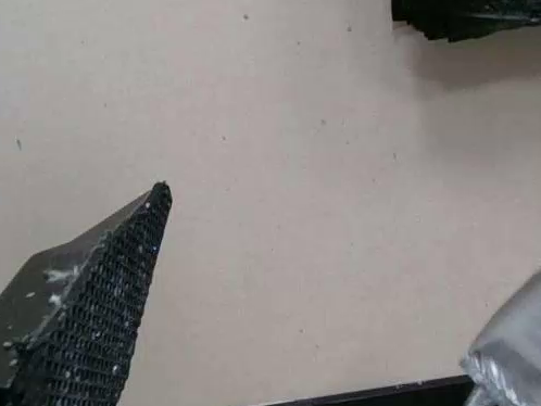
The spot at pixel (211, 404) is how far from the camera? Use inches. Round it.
Around 27 in.
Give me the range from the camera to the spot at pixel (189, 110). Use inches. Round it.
Around 23 in.
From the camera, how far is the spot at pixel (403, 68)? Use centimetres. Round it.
Around 55 cm.
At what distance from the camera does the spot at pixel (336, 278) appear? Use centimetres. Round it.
Around 63 cm.
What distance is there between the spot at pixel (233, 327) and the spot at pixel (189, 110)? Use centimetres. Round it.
Around 21 cm.
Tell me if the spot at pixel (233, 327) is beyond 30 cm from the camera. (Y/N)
Y.
